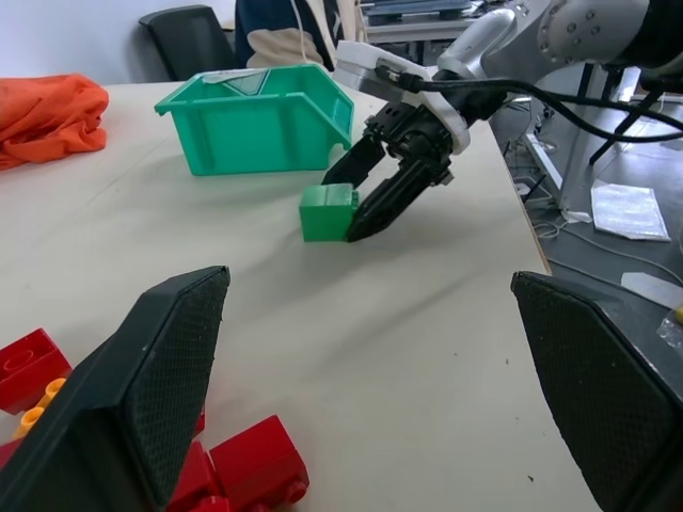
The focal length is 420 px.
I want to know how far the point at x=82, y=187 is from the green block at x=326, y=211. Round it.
32 cm.

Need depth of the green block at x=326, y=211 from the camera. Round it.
31 cm.

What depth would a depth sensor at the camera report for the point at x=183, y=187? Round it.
43 cm.

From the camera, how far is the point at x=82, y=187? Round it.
46 cm.

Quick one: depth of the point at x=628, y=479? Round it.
6 cm.

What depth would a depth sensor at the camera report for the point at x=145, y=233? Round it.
36 cm.

